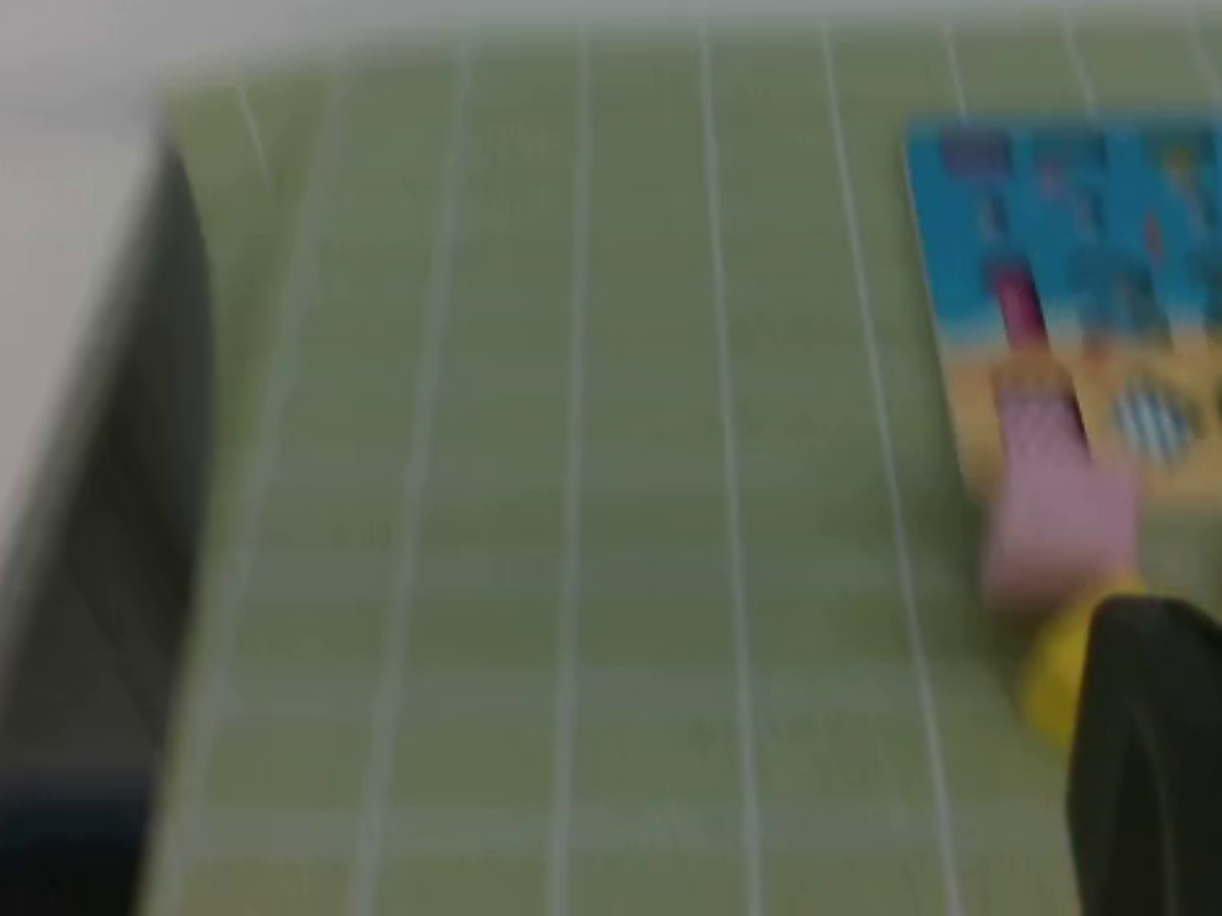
<question>Can you tell me if the pink cube at [1062, 533] is too wide for a gripper that opens to 9 centimeters? (Y/N)</question>
<answer>N</answer>
<question>Relative to the pink cube at [1062, 533], where is the yellow cube at [1052, 681] along the camera's left/right, up/down and forward/back axes? No need to be exact.</question>
<answer>left 1 centimeter; down 3 centimeters; back 3 centimeters</answer>
<question>Where is the pink cube at [1062, 533] vertically in the frame compared to the board at [1194, 294], up or down?</question>
<answer>down</answer>
